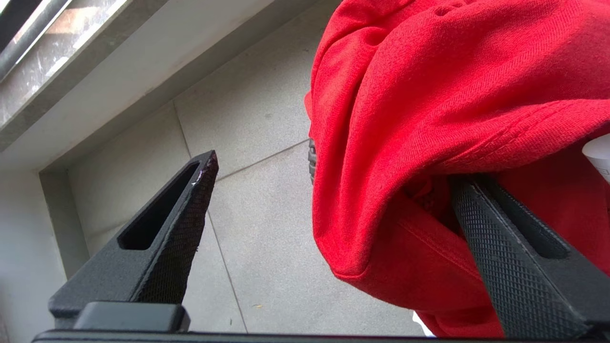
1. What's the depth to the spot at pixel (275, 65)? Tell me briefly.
That's 643 mm.
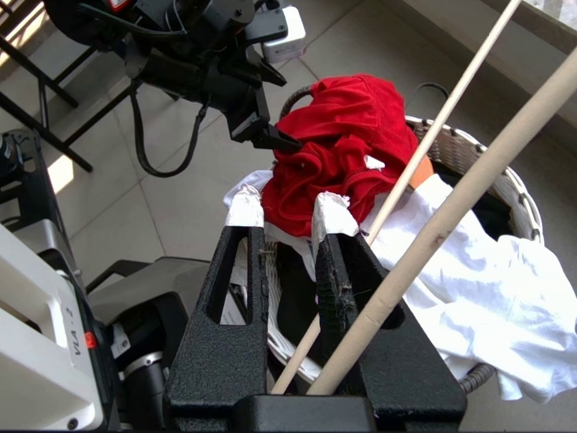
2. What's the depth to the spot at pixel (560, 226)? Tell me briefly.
That's 736 mm.
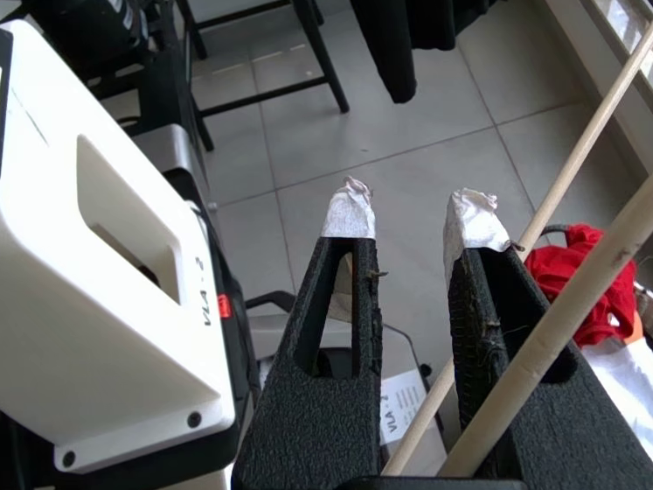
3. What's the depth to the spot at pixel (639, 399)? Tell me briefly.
That's 780 mm.
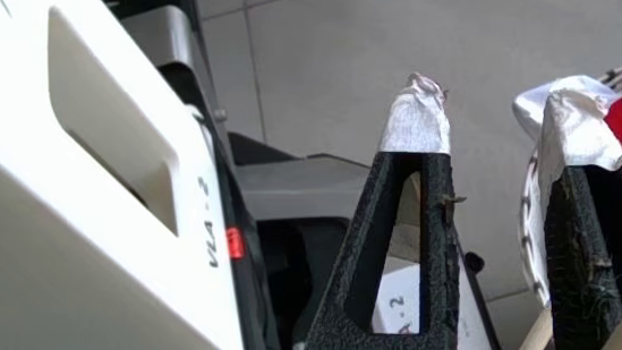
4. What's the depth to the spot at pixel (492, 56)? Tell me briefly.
That's 1102 mm.
